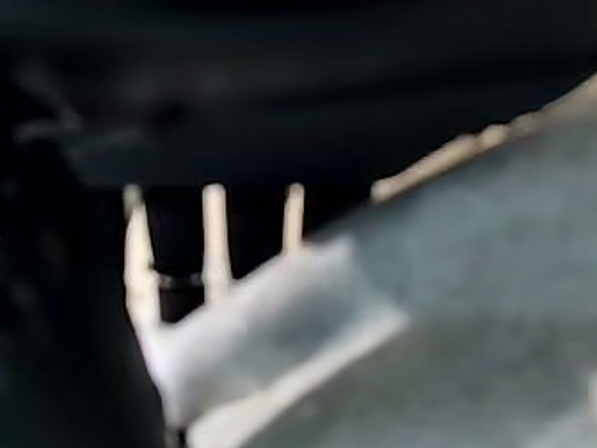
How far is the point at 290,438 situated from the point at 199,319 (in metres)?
0.033

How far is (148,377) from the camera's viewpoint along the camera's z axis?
0.074 m

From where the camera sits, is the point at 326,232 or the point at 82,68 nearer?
the point at 82,68

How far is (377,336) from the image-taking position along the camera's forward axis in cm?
9.8

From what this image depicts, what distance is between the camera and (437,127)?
6.5cm

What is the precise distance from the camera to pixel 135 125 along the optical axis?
0.195 feet

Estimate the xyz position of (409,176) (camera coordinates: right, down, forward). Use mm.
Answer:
(21, -9, 111)

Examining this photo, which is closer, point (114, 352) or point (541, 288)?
point (114, 352)

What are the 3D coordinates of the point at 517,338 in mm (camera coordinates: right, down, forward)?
(36, 19, 91)

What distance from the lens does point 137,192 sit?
10.0cm

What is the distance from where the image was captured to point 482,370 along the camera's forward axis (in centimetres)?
8.9

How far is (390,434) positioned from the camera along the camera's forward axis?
8.7 cm

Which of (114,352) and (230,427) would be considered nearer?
(114,352)

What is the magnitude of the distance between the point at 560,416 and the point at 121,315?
69 mm

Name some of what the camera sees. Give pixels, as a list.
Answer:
- cushion (533, 447)

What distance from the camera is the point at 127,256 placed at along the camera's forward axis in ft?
0.247

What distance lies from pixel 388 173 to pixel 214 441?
0.208 feet
